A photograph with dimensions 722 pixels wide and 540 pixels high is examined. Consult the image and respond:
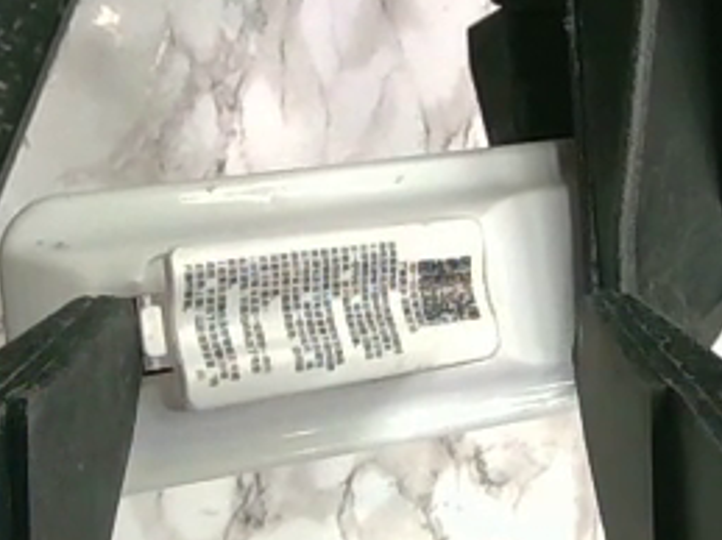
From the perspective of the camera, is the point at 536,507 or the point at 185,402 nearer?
the point at 185,402

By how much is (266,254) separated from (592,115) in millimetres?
59

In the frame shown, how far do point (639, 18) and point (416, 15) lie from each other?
28.3cm

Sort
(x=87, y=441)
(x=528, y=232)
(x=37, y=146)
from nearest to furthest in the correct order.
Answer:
(x=87, y=441), (x=528, y=232), (x=37, y=146)

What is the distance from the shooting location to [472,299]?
0.18m

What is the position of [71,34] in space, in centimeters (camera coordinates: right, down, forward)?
(-9.7, -7.9, 36.4)

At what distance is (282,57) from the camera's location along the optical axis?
0.41 metres

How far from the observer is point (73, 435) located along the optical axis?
0.12 metres

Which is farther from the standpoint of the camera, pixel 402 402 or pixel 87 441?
pixel 402 402

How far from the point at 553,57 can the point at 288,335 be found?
8.5cm

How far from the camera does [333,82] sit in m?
0.42

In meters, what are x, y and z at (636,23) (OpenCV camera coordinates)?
(0.044, -0.039, 0.169)

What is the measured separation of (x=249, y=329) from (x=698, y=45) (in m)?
0.09

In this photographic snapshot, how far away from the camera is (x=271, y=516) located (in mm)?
379

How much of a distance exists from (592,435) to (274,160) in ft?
0.88

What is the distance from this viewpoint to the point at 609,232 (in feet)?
0.59

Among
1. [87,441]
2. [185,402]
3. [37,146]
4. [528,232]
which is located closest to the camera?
[87,441]

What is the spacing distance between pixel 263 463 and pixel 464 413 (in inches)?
1.36

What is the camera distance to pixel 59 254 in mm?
169

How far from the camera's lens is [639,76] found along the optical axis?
0.17 meters

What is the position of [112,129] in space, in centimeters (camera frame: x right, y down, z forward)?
(-8.3, -4.8, 36.8)

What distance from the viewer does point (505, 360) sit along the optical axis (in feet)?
0.61
